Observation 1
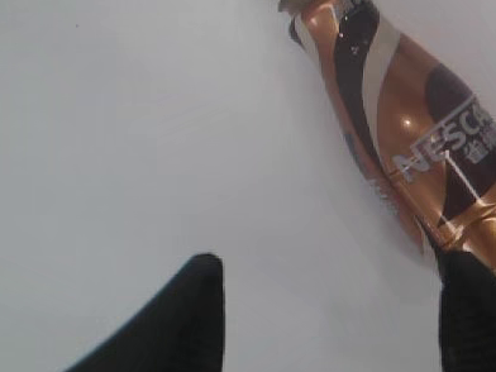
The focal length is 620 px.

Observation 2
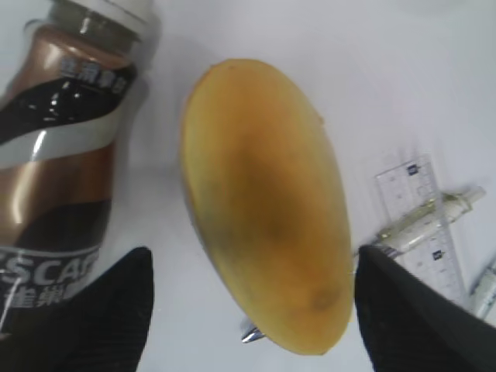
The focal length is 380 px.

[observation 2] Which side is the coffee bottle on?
left
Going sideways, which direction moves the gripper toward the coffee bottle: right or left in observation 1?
right
